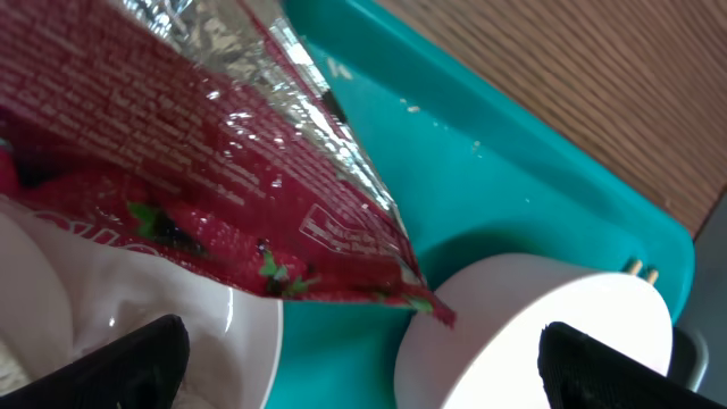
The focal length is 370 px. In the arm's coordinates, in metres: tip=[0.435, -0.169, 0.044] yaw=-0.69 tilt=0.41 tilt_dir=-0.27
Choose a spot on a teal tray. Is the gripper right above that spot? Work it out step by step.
Teal tray: pixel (498, 188)
Where the gripper would land: (316, 262)
Error right in the image ≈ 0.078 m
Error up in the image ≈ 0.023 m
Image right, in the arm's axes = (cos(yaw), sin(yaw)) = (cos(-0.69), sin(-0.69)) = (0.771, -0.637)
Image up, in the arm's axes = (-sin(yaw), cos(yaw)) = (0.637, 0.771)
Move = error right × image right + error up × image up = 0.078 × (0.771, -0.637) + 0.023 × (0.637, 0.771) = (0.075, -0.032) m
New position = tip + move = (0.435, -0.169) + (0.075, -0.032) = (0.510, -0.201) m
Distance to move = √(0.075² + (-0.032)²) = 0.082 m
Lined up (within 0.02 m)? 0.082 ≥ 0.02, so no
